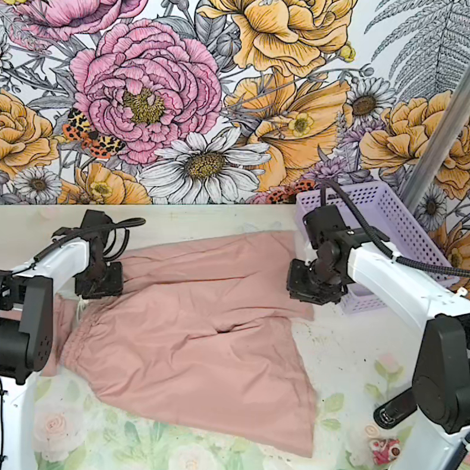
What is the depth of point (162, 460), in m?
0.829
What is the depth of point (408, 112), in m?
1.059
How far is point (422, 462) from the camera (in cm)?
59.3
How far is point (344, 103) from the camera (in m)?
1.042
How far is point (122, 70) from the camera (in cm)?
97.8
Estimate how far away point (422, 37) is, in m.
0.924
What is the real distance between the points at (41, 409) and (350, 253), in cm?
64.8
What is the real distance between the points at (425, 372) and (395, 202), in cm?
74.0
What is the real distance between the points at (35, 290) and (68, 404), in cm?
40.3
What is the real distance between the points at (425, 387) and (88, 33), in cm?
85.4
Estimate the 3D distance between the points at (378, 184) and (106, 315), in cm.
79.0
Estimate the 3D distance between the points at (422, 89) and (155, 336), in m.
0.808
